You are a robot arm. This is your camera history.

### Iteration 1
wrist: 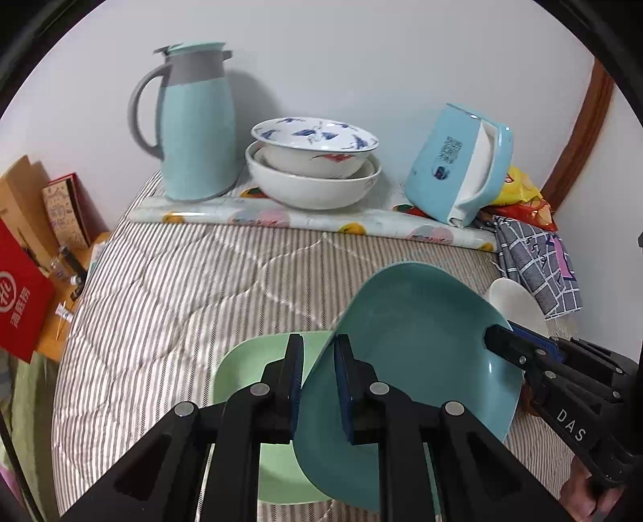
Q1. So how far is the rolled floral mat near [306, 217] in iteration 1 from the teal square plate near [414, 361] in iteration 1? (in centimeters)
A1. 23.1 cm

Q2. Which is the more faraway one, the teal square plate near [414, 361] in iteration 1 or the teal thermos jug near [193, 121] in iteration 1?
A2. the teal thermos jug


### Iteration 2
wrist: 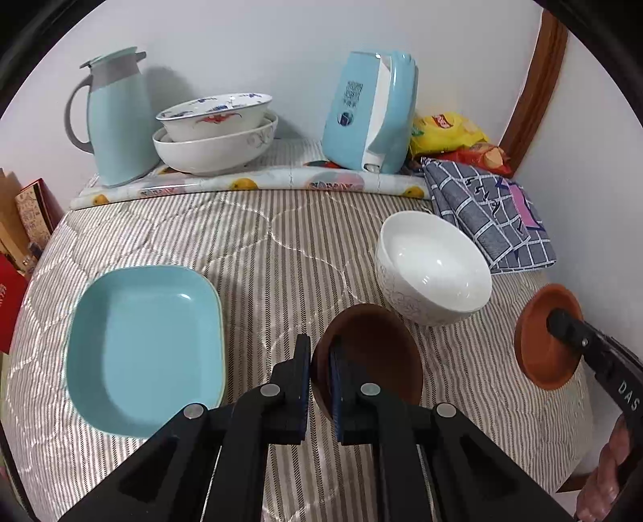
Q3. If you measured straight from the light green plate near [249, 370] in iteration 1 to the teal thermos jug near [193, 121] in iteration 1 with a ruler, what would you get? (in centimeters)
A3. 30.1 cm

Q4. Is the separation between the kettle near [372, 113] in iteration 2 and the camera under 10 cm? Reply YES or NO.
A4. NO

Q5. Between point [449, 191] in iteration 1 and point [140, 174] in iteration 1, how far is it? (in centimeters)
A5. 61.2 cm

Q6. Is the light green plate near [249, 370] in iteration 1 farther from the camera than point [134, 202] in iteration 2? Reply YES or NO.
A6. NO

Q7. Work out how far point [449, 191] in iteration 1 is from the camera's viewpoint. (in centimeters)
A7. 33.5 cm

